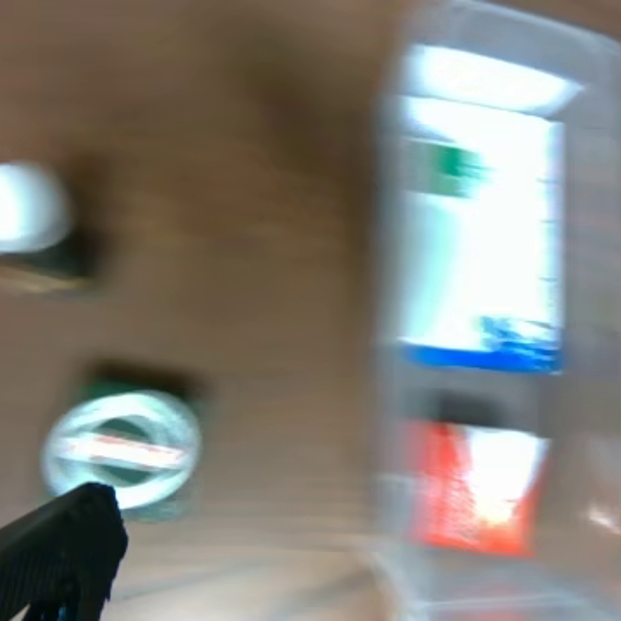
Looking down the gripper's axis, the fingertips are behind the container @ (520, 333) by 23.3 centimeters.
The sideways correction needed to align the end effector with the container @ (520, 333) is 9.0 centimeters right.
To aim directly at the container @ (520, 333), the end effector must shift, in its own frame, down.
